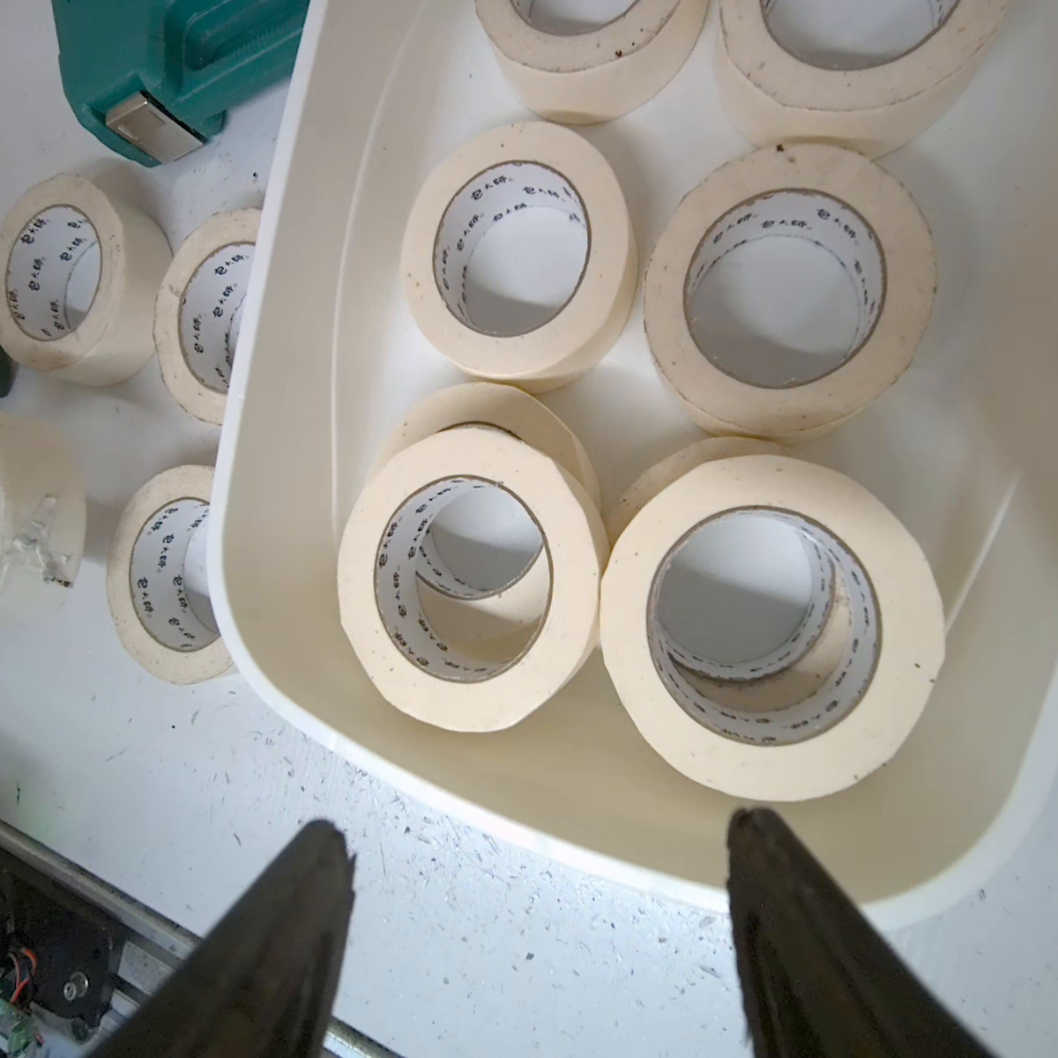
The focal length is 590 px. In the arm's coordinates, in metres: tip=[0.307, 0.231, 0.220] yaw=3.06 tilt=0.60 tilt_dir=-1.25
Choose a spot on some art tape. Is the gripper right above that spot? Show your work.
Art tape: pixel (772, 632)
Going straight down, the gripper lands at: (615, 692)
Gap right in the image ≈ 0.066 m
Gap up in the image ≈ 0.017 m
Image right, in the arm's axes = (cos(yaw), sin(yaw)) = (cos(3.06), sin(3.06)) = (-0.997, 0.082)
Image up, in the arm's axes = (-sin(yaw), cos(yaw)) = (-0.082, -0.997)
Move = gap right · image right + gap up · image up = 0.066 · (-0.997, 0.082) + 0.017 · (-0.082, -0.997) = (-0.067, -0.012) m
New position = tip + move = (0.307, 0.231) + (-0.067, -0.012) = (0.240, 0.219) m
Length of the move = √((-0.067)² + (-0.012)²) = 0.068 m
Lined up (within 0.02 m)? 0.068 ≥ 0.02, so no
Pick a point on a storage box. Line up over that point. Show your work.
Storage box: pixel (1041, 460)
Going straight down, the gripper lands at: (615, 692)
Gap right in the image ≈ 0.149 m
Gap up in the image ≈ 0.081 m
Image right, in the arm's axes = (cos(yaw), sin(yaw)) = (cos(3.06), sin(3.06)) = (-0.997, 0.082)
Image up, in the arm's axes = (-sin(yaw), cos(yaw)) = (-0.082, -0.997)
Move = gap right · image right + gap up · image up = 0.149 · (-0.997, 0.082) + 0.081 · (-0.082, -0.997) = (-0.155, -0.069) m
New position = tip + move = (0.307, 0.231) + (-0.155, -0.069) = (0.152, 0.162) m
Length of the move = √((-0.155)² + (-0.069)²) = 0.170 m
Lined up before moving (within 0.02 m)? 0.170 ≥ 0.02, so no
